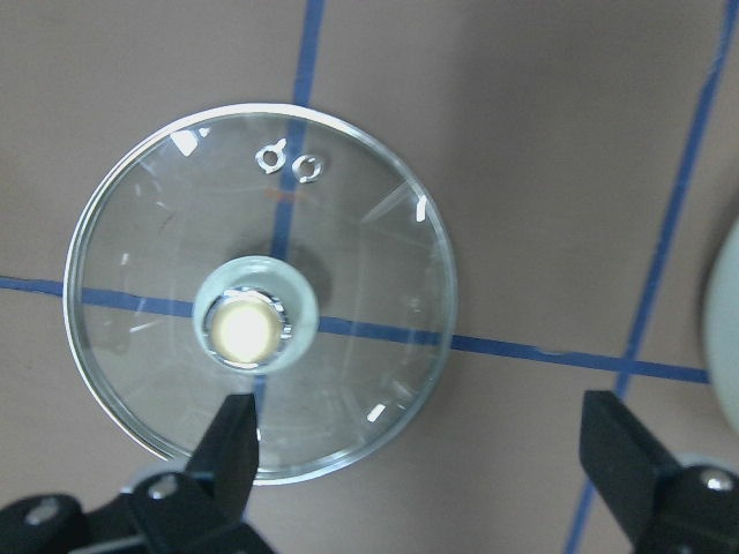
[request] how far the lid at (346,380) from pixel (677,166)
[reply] 23.9cm
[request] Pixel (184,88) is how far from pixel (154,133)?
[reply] 3.0cm
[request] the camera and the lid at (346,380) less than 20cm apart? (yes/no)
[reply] no
